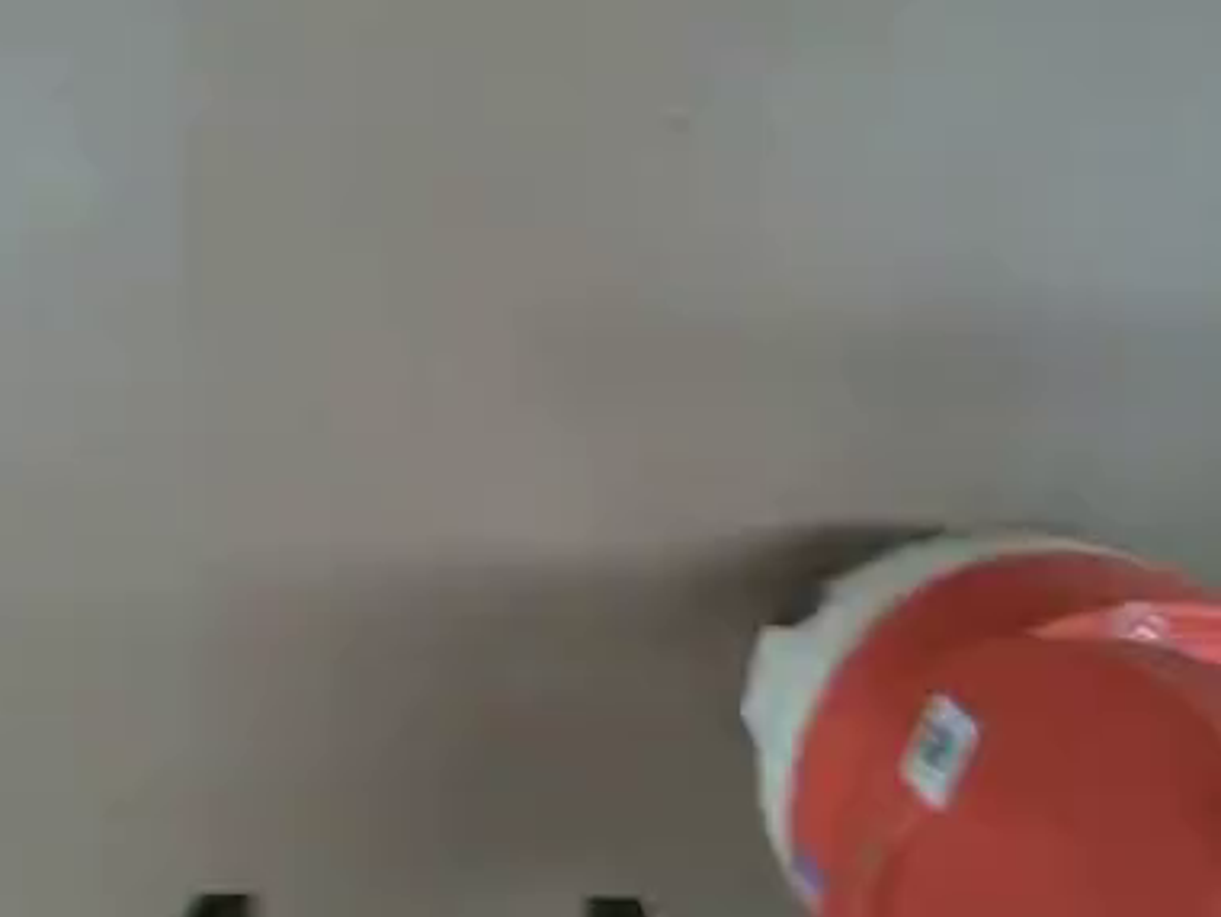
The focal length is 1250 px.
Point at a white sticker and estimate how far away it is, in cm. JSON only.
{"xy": [943, 742], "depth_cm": 34.7}
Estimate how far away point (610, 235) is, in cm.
47.3
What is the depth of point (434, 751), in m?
0.518
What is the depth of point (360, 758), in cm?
51.6
